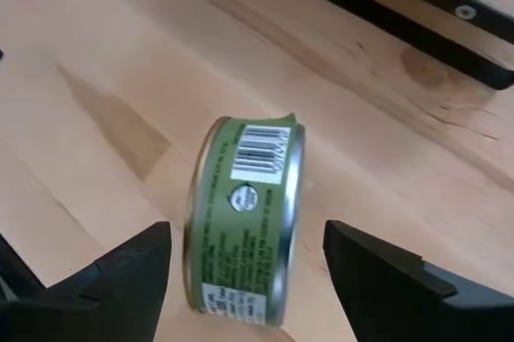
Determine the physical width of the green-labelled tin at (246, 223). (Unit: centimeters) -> about 3.5 cm
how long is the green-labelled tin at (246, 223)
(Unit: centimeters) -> about 7.0 cm
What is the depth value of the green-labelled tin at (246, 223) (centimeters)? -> about 10.2 cm
